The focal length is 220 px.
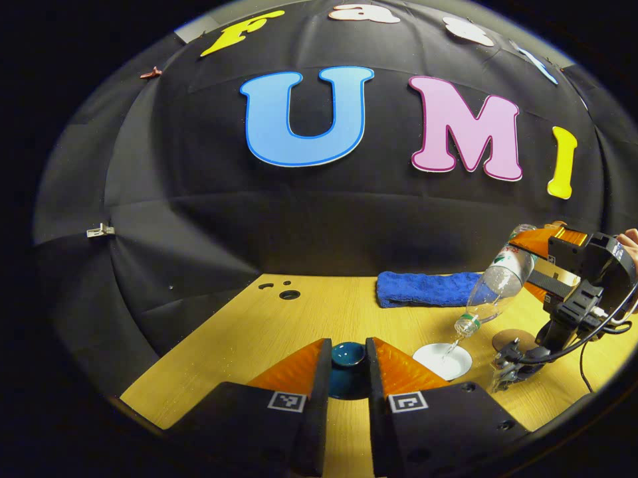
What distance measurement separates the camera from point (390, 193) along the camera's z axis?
1.560 feet

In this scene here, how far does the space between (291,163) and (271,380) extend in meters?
0.46

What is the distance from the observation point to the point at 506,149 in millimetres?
356

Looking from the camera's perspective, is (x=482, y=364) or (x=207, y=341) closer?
(x=482, y=364)

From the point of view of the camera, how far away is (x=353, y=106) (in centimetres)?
39.5

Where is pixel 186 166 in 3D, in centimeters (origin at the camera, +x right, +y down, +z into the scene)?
(-38.9, -23.4, 49.8)

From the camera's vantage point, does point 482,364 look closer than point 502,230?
Yes

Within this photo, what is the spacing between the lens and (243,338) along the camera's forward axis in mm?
347

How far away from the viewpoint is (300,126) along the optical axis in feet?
1.40

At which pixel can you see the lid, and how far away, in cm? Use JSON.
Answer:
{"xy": [347, 354], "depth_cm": 11.7}

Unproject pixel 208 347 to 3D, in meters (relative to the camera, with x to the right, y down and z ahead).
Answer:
(-0.211, 0.219, 0.307)

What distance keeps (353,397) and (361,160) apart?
479 millimetres

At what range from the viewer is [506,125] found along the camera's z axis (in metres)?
0.33

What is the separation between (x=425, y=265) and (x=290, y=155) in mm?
482

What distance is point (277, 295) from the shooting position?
0.54 meters

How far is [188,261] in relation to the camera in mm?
592

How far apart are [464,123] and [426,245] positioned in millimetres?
387

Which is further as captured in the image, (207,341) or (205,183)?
(205,183)
